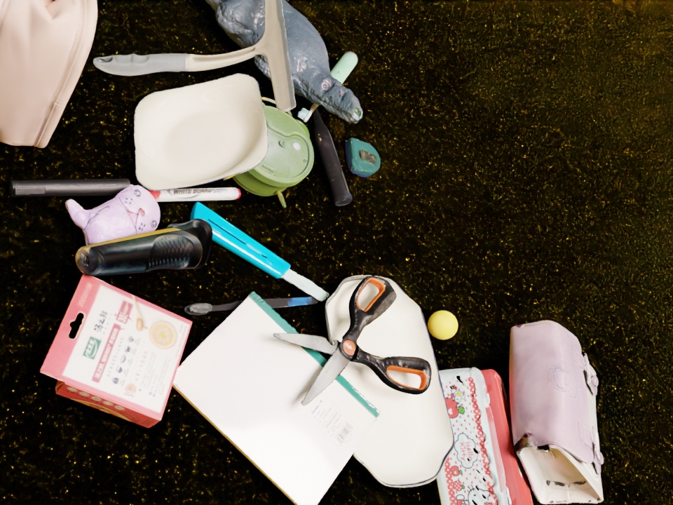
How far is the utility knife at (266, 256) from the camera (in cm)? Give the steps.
Edges: (191, 210), (321, 300)
Actual size parallel to the image plane ≈ 19.8 cm
Size in the image = √((321 − 191)² + (300 − 210)²) = 158 px
Focal length ≈ 640 px
Distance = focal length × actual size / size in the image = 640 × 19.8 / 158 = 80.2 cm
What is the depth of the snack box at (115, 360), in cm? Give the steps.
Edges: (58, 329), (173, 379)
Actual size parallel to the image plane ≈ 12.8 cm
Size in the image = √((173 − 58)² + (379 − 329)²) = 125 px
Distance = focal length × actual size / size in the image = 640 × 12.8 / 125 = 65.5 cm
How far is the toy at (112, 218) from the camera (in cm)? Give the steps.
Edges: (74, 223), (158, 203)
Actual size parallel to the image plane ≈ 9.6 cm
Size in the image = √((158 − 74)² + (223 − 203)²) = 86 px
Distance = focal length × actual size / size in the image = 640 × 9.6 / 86 = 71.4 cm
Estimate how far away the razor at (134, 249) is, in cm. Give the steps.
Edges: (77, 267), (211, 234)
Actual size parallel to the image plane ≈ 14.9 cm
Size in the image = √((211 − 77)² + (267 − 234)²) = 138 px
Distance = focal length × actual size / size in the image = 640 × 14.9 / 138 = 69.1 cm
